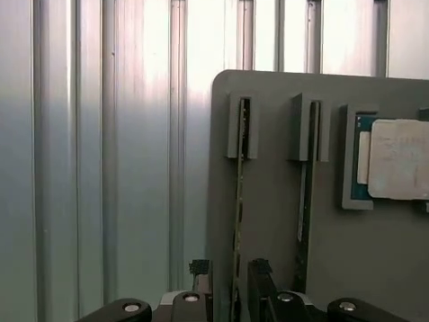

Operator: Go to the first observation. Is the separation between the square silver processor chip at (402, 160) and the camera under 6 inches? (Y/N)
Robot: N
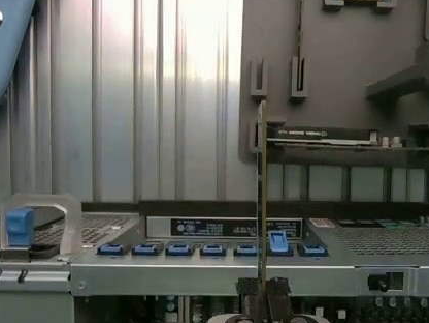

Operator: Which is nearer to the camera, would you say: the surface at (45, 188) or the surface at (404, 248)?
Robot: surface at (404, 248)
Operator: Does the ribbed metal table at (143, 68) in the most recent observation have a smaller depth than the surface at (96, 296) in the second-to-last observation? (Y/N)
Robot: N
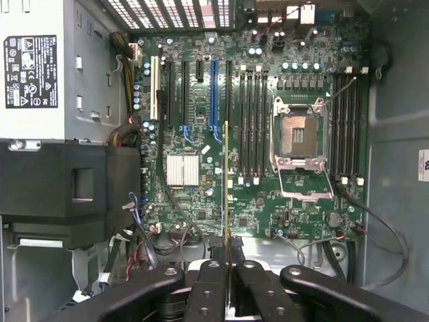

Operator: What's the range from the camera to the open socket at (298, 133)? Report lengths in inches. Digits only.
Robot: 14.1
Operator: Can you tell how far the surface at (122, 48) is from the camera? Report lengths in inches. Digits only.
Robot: 12.2
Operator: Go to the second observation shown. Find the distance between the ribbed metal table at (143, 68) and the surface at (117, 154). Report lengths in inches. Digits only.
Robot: 3.3
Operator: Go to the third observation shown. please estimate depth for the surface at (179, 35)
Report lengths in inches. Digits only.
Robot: 14.4
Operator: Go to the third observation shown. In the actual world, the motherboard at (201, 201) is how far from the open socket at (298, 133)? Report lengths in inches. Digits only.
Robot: 6.4
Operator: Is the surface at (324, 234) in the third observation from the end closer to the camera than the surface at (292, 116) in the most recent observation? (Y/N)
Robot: Y
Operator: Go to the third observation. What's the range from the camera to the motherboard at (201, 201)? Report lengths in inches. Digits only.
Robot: 14.8
